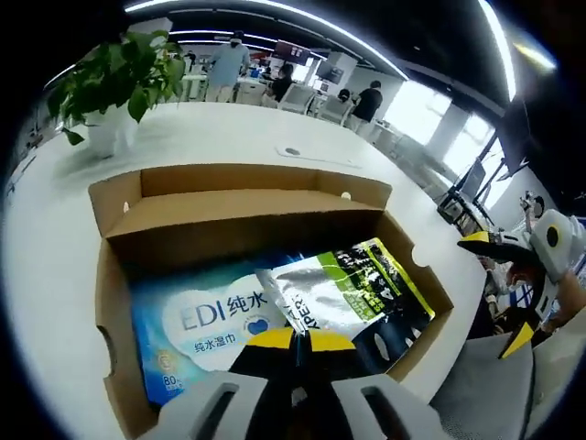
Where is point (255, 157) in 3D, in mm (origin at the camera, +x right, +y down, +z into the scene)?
(-105, -184, 393)

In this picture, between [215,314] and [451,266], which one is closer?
[215,314]

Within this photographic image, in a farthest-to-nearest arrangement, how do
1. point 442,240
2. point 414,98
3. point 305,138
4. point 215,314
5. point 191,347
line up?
1. point 414,98
2. point 305,138
3. point 442,240
4. point 215,314
5. point 191,347

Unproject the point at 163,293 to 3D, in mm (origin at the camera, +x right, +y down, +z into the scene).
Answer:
(-115, 45, 126)

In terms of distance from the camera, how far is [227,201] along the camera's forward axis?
0.640 feet

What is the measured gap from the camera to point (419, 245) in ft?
1.307

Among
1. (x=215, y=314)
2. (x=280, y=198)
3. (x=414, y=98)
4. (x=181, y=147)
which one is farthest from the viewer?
(x=414, y=98)

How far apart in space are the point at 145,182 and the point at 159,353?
0.698 feet

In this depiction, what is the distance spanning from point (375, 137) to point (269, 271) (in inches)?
192.99

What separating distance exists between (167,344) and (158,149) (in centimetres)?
40.5

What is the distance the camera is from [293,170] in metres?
0.310

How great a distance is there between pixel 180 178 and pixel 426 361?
0.435 meters

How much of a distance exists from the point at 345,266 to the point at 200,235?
0.427 feet

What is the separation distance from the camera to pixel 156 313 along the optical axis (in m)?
0.112

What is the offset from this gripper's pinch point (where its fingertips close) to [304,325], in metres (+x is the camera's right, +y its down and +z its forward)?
(0.004, 0.010, 0.002)

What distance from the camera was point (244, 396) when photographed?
43 mm

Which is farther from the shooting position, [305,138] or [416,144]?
[416,144]

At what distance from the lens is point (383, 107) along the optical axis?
395.2 cm

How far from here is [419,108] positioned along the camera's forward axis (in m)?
3.247

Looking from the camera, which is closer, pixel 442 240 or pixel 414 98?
pixel 442 240

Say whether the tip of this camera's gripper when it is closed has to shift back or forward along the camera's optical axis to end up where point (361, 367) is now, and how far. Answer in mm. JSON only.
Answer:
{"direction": "back", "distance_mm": 63}

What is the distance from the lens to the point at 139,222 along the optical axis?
0.107m

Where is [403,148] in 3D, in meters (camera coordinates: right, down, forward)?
(2.345, -2.105, 3.680)

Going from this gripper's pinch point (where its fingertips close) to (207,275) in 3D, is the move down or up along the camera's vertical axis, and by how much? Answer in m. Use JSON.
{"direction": "up", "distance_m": 0.019}

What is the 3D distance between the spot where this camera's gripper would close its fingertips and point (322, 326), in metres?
0.024

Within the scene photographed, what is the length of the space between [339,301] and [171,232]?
137mm

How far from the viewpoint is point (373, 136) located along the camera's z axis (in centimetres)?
392.1
